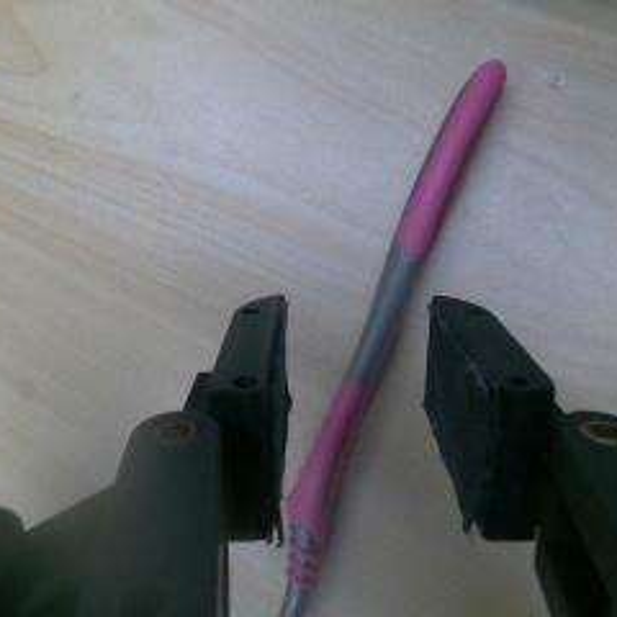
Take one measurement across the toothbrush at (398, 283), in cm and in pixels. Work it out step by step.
Real size: about 13.4 cm
Edges: (287, 576), (481, 64)
Size in the image = sqrt((481 - 287)^2 + (576 - 64)^2) = 548 px
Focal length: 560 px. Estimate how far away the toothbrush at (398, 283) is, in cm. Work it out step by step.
Distance from the camera = focal length * real size / size in the image = 560 * 13.4 / 548 = 13.7 cm
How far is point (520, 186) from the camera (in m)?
0.13
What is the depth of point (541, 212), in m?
0.13
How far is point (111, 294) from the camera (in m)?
0.16
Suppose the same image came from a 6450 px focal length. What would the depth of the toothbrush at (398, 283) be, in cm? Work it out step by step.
Distance from the camera = focal length * real size / size in the image = 6450 * 13.4 / 548 = 157.7 cm
